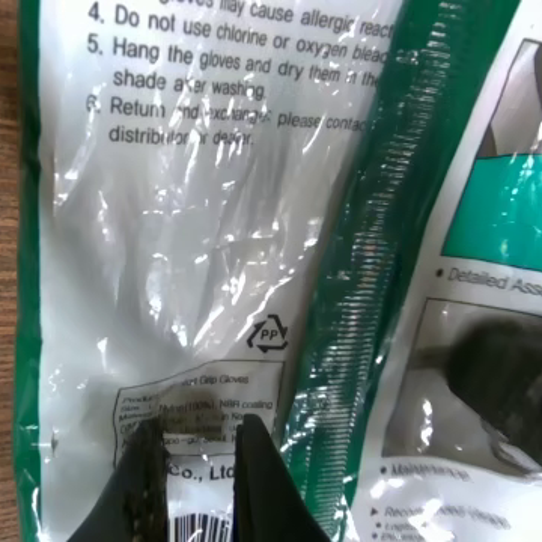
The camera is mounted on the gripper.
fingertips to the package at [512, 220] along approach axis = 2 centimeters.
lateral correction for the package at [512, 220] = Right.
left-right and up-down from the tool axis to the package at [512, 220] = Right: 6 centimeters, then up: 4 centimeters.
